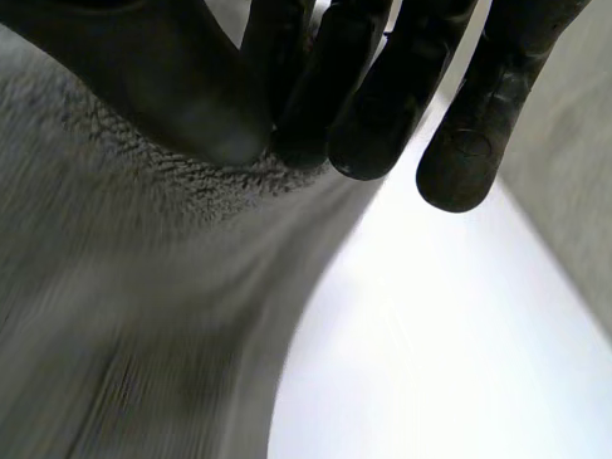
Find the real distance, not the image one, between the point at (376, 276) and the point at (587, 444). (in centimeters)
26.1 centimeters
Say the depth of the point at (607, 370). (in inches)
22.3 inches
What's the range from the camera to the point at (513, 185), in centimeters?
67.3 centimeters
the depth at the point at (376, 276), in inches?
16.5 inches
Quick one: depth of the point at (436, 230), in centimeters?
51.7 centimeters
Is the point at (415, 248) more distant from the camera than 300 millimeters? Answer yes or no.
Yes
